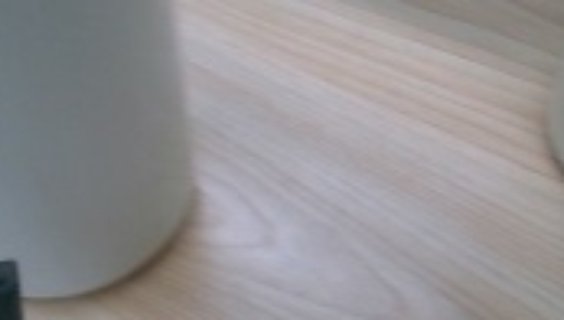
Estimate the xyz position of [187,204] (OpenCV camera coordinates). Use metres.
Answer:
(-0.023, 0.011, 0.174)

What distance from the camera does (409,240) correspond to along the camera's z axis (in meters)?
0.172

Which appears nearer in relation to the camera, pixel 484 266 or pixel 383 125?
pixel 484 266

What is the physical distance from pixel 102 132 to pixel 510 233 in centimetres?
10.1

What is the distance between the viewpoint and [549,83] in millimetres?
206

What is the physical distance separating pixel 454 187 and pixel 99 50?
0.331 ft

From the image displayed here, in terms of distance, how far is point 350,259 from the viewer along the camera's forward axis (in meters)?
0.168

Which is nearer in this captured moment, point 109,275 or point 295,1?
point 109,275

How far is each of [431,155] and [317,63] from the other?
46mm

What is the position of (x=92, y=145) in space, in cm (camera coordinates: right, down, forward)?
(-3.4, -0.2, 13.0)

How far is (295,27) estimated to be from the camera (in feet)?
0.730

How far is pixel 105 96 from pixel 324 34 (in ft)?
0.354

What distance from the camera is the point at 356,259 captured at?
0.168 m

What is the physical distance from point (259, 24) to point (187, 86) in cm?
3.3

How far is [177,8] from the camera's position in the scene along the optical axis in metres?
0.229

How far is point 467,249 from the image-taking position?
0.170 m

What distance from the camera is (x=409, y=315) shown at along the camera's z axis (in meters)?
0.159

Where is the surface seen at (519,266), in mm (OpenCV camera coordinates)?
(56, 25, 167)

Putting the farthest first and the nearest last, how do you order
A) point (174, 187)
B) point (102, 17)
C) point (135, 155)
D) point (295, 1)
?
point (295, 1)
point (174, 187)
point (135, 155)
point (102, 17)

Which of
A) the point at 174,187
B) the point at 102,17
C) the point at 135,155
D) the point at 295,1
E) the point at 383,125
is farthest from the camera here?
the point at 295,1

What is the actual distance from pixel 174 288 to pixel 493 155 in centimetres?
9.0

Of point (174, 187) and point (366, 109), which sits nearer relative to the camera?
point (174, 187)

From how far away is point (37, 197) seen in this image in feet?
0.432
